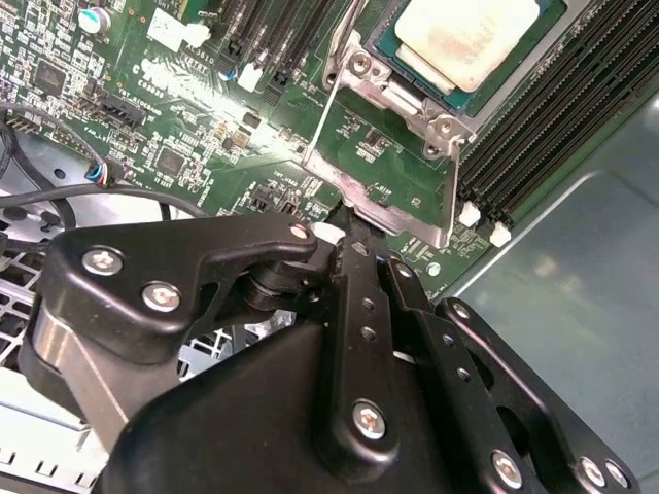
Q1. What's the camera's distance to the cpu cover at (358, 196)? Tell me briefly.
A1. About 6.4 inches from the camera.

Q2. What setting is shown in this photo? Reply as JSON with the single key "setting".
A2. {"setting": "inside an open computer case"}

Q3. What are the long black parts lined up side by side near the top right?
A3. Memory slots

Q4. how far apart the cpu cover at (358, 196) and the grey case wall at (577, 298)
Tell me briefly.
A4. Roughly 3.9 inches.

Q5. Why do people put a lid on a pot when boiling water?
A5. A lid keeps the heat in, so the water boils faster.

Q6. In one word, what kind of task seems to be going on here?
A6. Assembly

